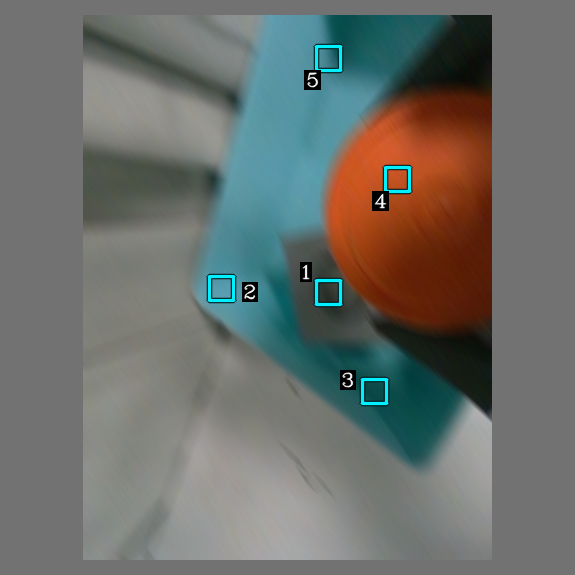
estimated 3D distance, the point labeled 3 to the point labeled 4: 25.4cm
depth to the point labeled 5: 34.1cm
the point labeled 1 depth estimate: 30.5cm
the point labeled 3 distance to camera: 30.4cm
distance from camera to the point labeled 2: 38.0cm
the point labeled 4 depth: 7.5cm
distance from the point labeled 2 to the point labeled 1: 12.1cm
